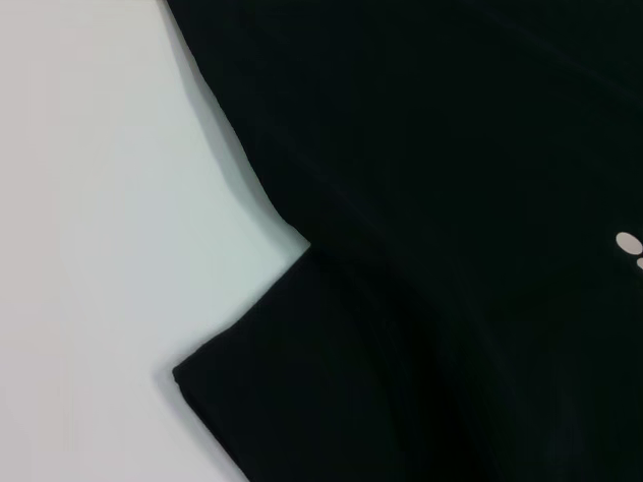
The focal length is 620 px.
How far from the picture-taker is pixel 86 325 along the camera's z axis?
8.10 inches

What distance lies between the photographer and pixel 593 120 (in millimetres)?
350

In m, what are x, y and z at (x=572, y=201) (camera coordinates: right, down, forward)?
(0.123, -0.019, 0.308)

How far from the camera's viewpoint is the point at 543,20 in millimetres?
391

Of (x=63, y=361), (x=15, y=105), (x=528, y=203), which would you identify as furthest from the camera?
(x=528, y=203)

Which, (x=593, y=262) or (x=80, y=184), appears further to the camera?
(x=593, y=262)

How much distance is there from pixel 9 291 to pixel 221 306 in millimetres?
69

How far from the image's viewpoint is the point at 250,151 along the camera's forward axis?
0.266 m

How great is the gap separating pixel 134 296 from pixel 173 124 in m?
0.082

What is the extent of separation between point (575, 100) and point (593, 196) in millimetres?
70

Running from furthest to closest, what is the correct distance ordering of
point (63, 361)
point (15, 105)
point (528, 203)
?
point (528, 203) → point (15, 105) → point (63, 361)

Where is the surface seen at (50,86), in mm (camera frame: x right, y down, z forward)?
(-110, -62, 252)

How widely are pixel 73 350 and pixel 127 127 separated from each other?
0.097 m

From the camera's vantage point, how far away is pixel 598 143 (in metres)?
0.339

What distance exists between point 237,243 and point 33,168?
8.0 centimetres

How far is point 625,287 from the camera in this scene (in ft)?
0.944

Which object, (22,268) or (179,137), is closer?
(22,268)

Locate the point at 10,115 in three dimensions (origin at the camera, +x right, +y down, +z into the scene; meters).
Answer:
(-0.120, -0.048, 0.240)

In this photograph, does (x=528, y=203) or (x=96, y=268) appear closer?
(x=96, y=268)

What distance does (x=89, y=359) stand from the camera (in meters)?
0.201

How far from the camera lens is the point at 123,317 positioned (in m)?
0.210

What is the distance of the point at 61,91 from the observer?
0.253 metres
